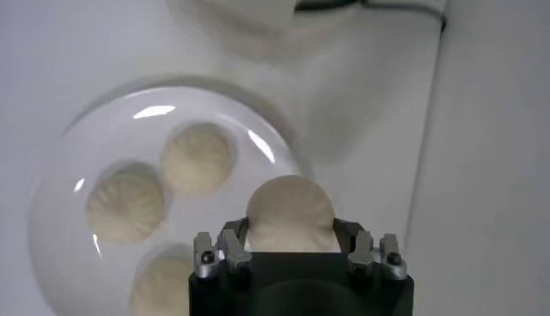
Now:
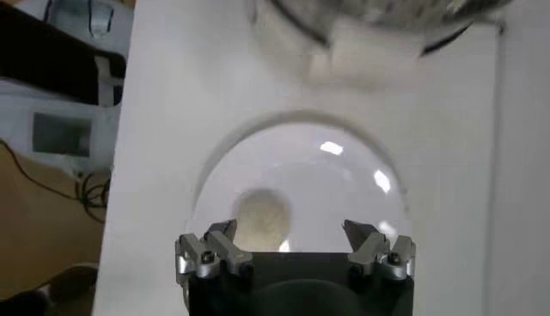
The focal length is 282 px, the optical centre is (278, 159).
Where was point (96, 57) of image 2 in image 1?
out of view
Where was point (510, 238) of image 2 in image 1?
hidden
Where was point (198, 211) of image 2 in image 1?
[48, 181]
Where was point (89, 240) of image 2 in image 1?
out of view
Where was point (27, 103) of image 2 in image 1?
out of view
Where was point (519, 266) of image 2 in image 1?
hidden
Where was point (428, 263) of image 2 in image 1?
hidden
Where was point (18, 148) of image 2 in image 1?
out of view
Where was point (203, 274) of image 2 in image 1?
on the gripper
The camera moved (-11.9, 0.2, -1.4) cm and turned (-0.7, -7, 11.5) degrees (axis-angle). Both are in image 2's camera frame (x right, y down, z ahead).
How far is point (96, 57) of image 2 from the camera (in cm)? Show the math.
In image 1: out of view, so can't triangulate
Depth by eye ~ 83.9 cm
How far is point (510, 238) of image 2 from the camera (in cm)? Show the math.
In image 1: hidden, so can't triangulate
Depth by eye ~ 43.0 cm
